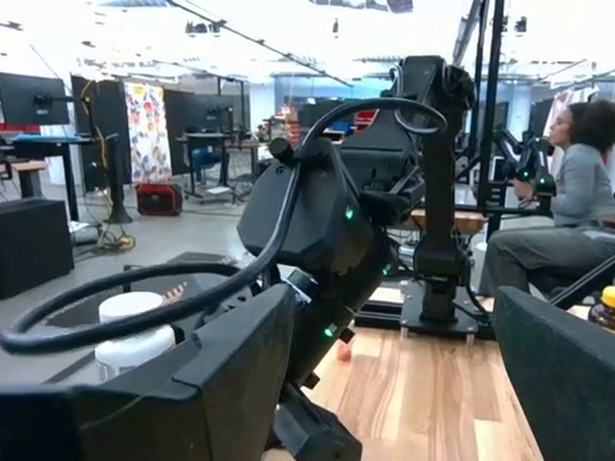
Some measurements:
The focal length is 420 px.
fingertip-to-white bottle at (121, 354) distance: 33.1 centimetres
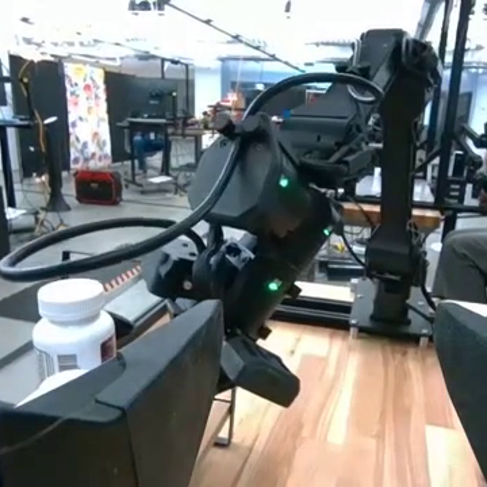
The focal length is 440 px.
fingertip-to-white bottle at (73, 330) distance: 31.8 centimetres
